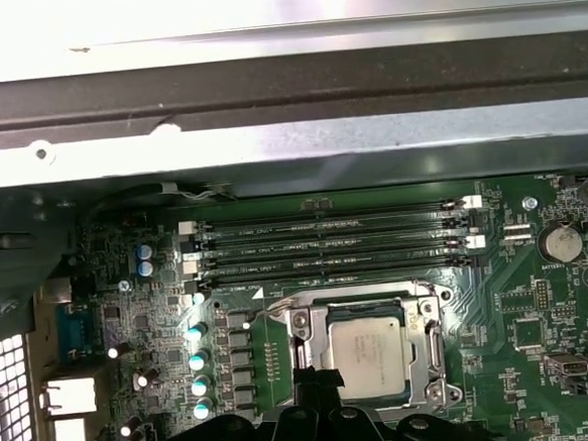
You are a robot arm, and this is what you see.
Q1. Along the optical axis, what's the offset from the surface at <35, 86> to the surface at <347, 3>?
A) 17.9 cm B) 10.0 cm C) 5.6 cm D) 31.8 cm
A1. A

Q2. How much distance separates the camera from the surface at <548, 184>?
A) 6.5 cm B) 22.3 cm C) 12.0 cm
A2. B

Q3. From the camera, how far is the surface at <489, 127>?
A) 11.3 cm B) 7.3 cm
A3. B

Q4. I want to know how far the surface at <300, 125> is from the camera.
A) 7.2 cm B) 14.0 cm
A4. A

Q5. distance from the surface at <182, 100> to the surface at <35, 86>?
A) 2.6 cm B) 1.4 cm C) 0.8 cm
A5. A

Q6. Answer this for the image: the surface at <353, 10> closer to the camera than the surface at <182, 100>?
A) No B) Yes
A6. A

